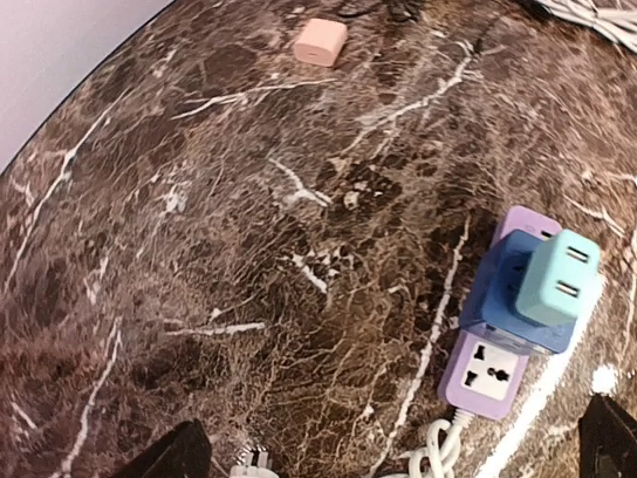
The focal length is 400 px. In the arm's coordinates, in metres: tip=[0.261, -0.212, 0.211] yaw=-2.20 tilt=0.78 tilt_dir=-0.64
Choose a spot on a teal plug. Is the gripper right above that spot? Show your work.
Teal plug: pixel (557, 284)
Where the gripper would land: (371, 403)
Gap right in the image: about 0.087 m
Gap up in the image: about 0.056 m
Image right, in the arm's axes = (cos(yaw), sin(yaw)) = (cos(-2.20), sin(-2.20)) = (-0.589, -0.808)
Image up, in the arm's axes = (-sin(yaw), cos(yaw)) = (0.808, -0.589)
Move = gap right * image right + gap up * image up = 0.087 * (-0.589, -0.808) + 0.056 * (0.808, -0.589) = (-0.006, -0.103) m
New position = tip + move = (0.261, -0.212) + (-0.006, -0.103) = (0.255, -0.315) m
Length of the move = sqrt((-0.006)^2 + (-0.103)^2) = 0.103 m
Lined up (within 0.02 m)? 0.103 >= 0.02, so no
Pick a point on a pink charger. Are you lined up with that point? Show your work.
Pink charger: pixel (319, 45)
Where the gripper would land: (371, 403)
Gap right in the image: about -0.046 m
Gap up in the image: about 0.318 m
Image right, in the arm's axes = (cos(yaw), sin(yaw)) = (cos(-2.20), sin(-2.20)) = (-0.589, -0.808)
Image up, in the arm's axes = (-sin(yaw), cos(yaw)) = (0.808, -0.589)
Move = gap right * image right + gap up * image up = -0.046 * (-0.589, -0.808) + 0.318 * (0.808, -0.589) = (0.284, -0.150) m
New position = tip + move = (0.261, -0.212) + (0.284, -0.150) = (0.545, -0.362) m
Length of the move = sqrt(0.284^2 + (-0.150)^2) = 0.321 m
Lined up (within 0.02 m)? 0.321 >= 0.02, so no
